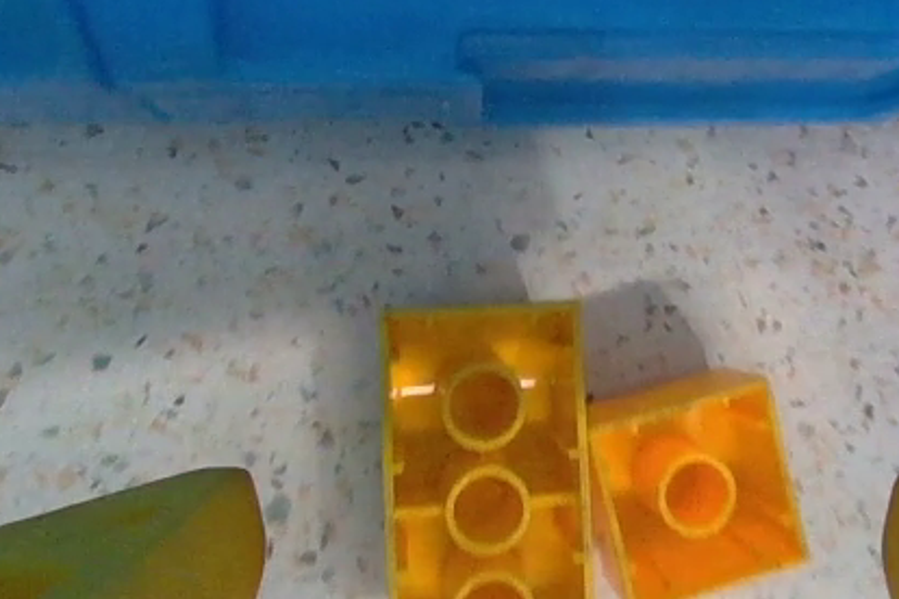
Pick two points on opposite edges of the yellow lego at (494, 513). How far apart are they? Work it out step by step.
Real size ≈ 3.1 cm
Edge pixels: (390, 518), (590, 510)
Apparent size = √((590 − 390)² + (518 − 510)²) = 200 px
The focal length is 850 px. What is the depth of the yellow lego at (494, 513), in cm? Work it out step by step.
Depth = focal length × real size ÷ apparent size = 850 × 3.1 ÷ 200 = 13.2 cm
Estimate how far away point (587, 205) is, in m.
0.16
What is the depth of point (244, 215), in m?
0.15
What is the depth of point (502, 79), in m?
0.12
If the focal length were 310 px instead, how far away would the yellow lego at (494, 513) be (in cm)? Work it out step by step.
Depth = focal length × real size ÷ apparent size = 310 × 3.1 ÷ 200 = 4.8 cm
